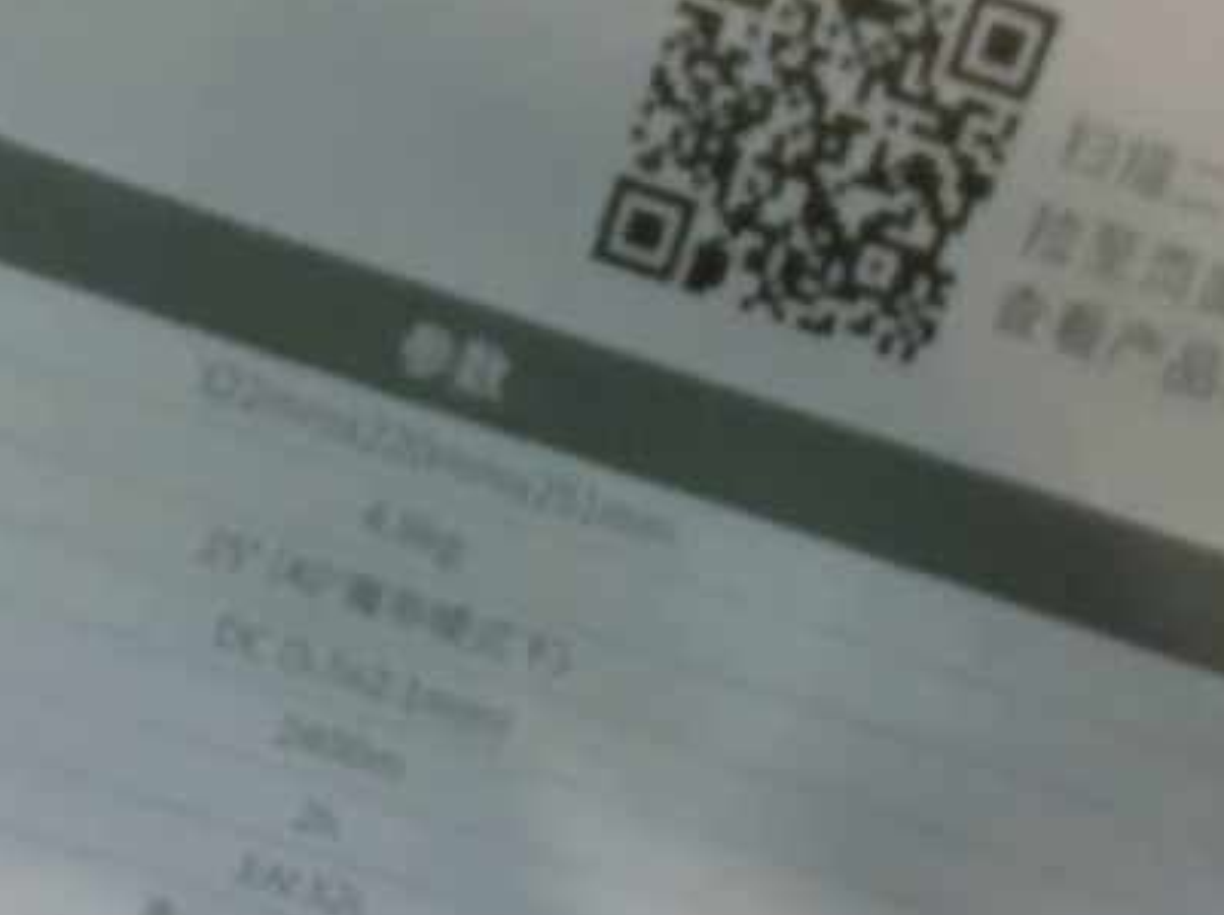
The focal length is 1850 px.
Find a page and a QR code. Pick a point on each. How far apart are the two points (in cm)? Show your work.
Page: at (120, 693), depth ≈ 13.2 cm
QR code: at (825, 129), depth ≈ 11.9 cm
Difference across the image ≈ 6.0 cm
Depth difference = 13.2 - 11.9 = 1.3 cm
Distance = √(difference across the image² + depth difference²) = √(6.0² + 1.3²) = 6.1 cm
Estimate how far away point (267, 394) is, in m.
0.127
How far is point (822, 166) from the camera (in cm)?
12.0
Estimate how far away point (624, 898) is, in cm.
13.3
